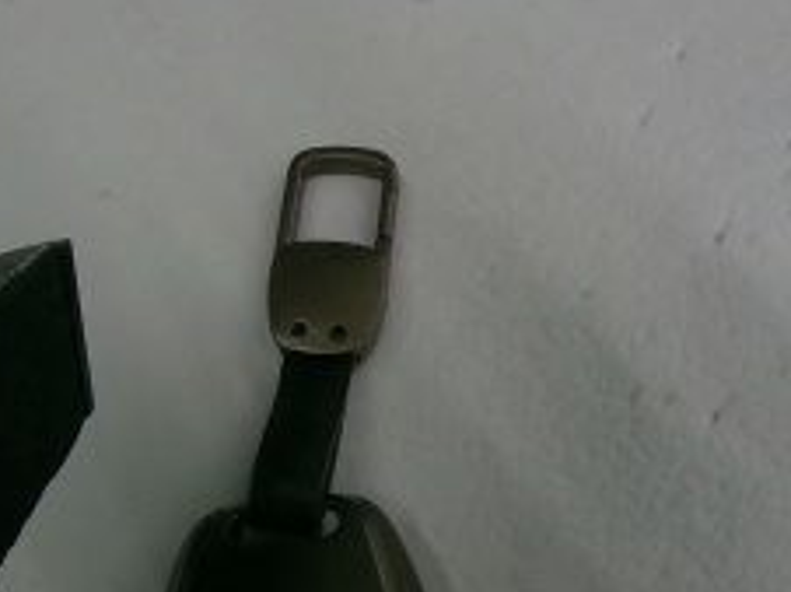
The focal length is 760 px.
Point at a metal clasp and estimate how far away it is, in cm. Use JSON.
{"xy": [330, 274], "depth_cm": 13.2}
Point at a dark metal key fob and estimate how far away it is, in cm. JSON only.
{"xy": [295, 586], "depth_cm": 9.9}
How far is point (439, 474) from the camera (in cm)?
12.4
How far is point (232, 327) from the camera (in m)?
0.137
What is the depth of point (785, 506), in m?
0.119
